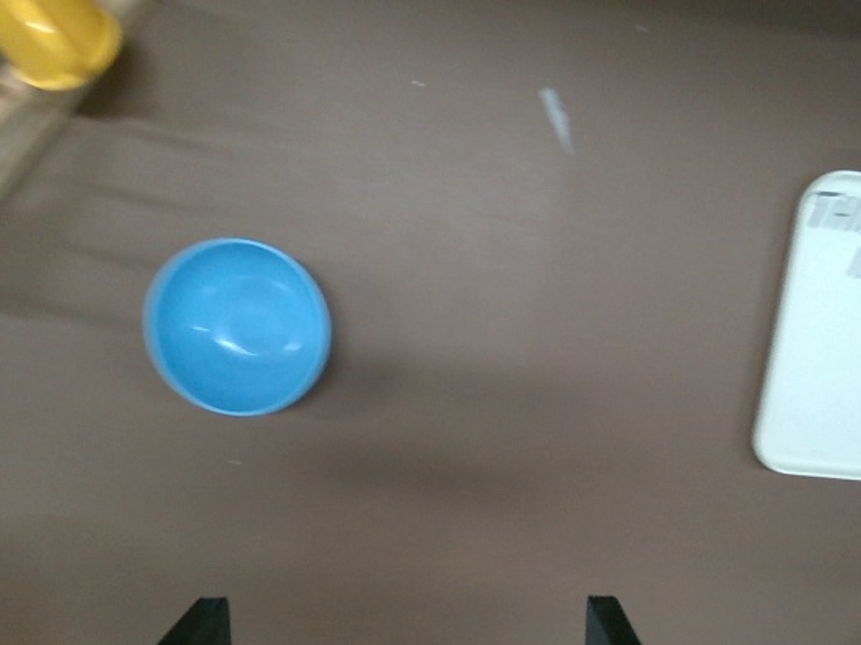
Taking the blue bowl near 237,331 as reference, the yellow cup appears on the left side in the photo.
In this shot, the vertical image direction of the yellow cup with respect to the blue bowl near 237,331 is up.
